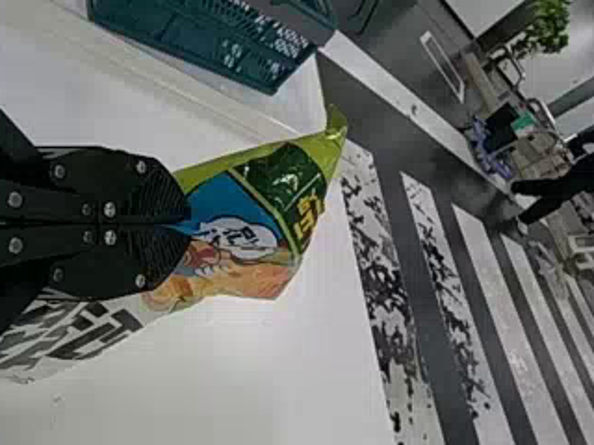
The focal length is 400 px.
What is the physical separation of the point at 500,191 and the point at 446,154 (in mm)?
1291

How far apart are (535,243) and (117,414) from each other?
5.29 m

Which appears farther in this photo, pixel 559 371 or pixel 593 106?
pixel 593 106

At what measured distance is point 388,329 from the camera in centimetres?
191.3

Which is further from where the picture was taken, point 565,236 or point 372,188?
point 565,236

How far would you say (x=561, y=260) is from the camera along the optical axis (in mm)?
5303

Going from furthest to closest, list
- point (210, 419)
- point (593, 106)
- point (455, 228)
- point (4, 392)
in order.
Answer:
point (593, 106) > point (455, 228) > point (210, 419) > point (4, 392)

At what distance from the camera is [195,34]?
0.55 metres

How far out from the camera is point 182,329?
1.272ft

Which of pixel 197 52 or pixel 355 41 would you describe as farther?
pixel 355 41

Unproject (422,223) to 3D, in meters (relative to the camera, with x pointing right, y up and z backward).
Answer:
(0.863, -0.006, -2.735)

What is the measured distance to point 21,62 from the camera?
1.348 feet

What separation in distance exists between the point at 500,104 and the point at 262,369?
7.89m

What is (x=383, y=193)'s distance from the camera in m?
2.54

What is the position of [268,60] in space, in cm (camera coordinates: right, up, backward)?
(-4.4, 25.4, -63.1)

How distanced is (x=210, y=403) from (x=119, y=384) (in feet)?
0.27

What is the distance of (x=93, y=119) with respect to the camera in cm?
43.4

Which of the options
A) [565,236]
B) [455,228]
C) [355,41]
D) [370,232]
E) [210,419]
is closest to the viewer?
[210,419]

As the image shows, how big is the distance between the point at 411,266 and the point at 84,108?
7.076 ft

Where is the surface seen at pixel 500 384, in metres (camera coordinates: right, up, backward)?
(1.258, -1.006, -2.425)

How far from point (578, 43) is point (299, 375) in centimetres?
1270.6

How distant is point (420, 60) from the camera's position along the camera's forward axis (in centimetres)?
495.7

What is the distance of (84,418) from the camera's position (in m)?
0.30
